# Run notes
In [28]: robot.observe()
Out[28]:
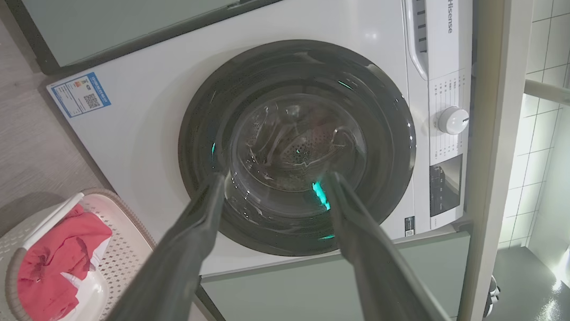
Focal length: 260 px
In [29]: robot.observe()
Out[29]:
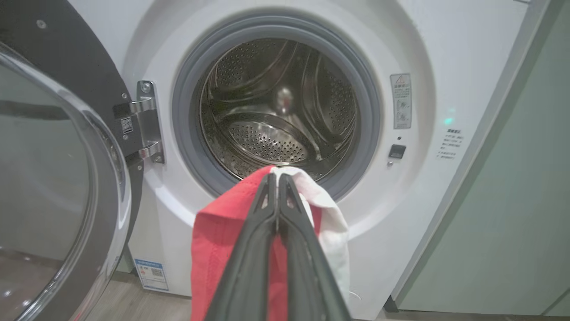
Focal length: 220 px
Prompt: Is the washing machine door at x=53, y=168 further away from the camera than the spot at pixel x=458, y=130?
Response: yes

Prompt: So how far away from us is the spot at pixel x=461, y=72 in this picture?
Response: about 28.1 centimetres

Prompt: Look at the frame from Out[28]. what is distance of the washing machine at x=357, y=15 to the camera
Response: about 43.0 centimetres

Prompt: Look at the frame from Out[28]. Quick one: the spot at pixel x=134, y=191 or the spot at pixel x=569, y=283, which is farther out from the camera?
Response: the spot at pixel x=569, y=283

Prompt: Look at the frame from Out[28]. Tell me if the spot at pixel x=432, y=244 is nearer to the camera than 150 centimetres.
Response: yes

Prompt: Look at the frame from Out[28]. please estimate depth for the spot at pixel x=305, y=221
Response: about 62.9 centimetres

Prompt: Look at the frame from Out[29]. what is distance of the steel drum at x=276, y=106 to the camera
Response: about 68.3 centimetres

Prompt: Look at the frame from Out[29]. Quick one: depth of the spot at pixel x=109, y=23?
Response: about 28.6 centimetres

